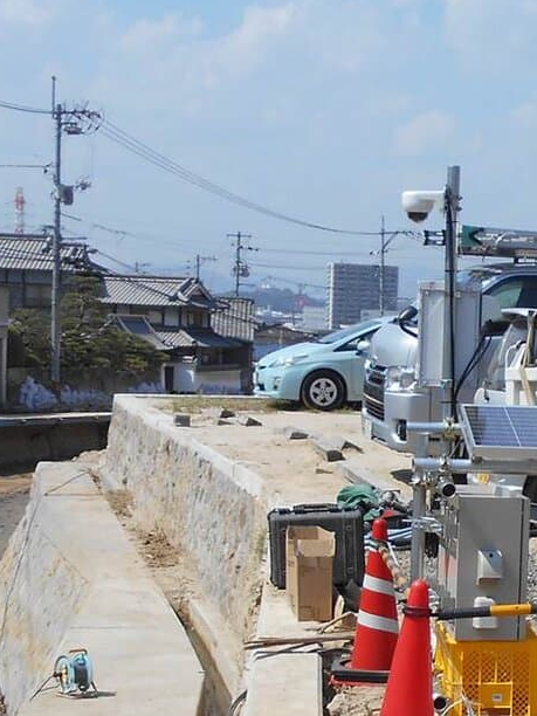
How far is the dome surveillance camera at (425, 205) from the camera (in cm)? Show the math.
Edges: (401, 204), (444, 204)
Real size ≈ 33.4 cm
Size in the image = 444 − 401 = 43 px
Focal length ≈ 1120 px
Depth = focal length × real size ÷ size in the image = 1120 × 33.4 ÷ 43 = 870.0 cm
